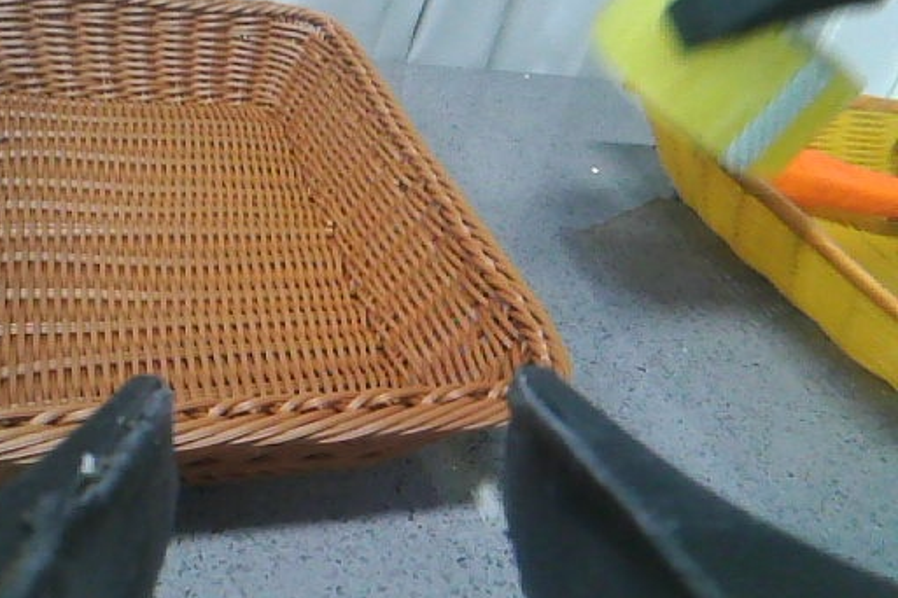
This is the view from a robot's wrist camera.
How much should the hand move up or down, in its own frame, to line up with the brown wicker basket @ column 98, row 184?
5.8 centimetres down.
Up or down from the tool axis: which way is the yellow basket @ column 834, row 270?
Down.
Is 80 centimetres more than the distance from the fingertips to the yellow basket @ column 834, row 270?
Yes.
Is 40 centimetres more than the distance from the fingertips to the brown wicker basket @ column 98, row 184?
Yes.
